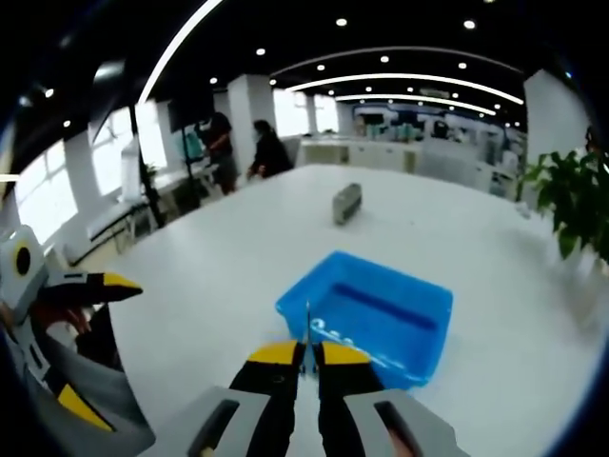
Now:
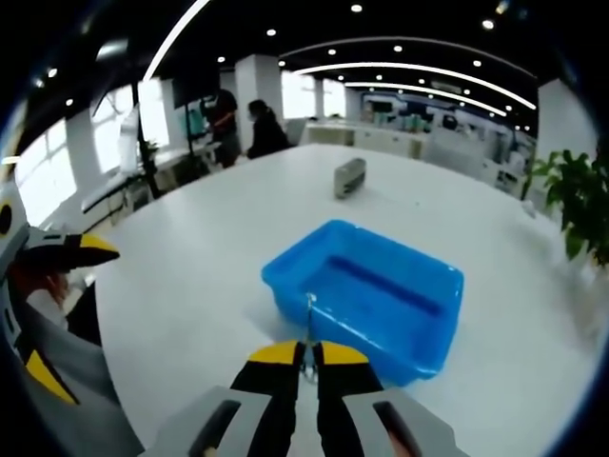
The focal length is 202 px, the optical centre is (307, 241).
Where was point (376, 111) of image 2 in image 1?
[368, 124]
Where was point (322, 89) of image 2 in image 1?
[313, 105]
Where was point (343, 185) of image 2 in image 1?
[341, 211]
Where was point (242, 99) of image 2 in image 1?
[236, 120]
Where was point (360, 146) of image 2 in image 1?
[354, 162]
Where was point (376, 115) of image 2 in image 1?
[368, 128]
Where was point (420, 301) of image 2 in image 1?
[415, 318]
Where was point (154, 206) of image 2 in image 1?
[160, 234]
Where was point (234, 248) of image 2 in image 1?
[245, 279]
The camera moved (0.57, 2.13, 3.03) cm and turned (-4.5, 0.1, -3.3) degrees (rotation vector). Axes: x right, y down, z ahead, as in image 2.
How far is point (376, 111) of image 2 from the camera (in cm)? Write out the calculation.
Same point in image 1: (368, 124)
Lens distortion: too large to triangulate
Depth by eye ≈ 359.5 cm
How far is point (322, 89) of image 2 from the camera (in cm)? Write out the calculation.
Same point in image 1: (313, 105)
Lens distortion: too large to triangulate
Depth by eye ≈ 426.4 cm
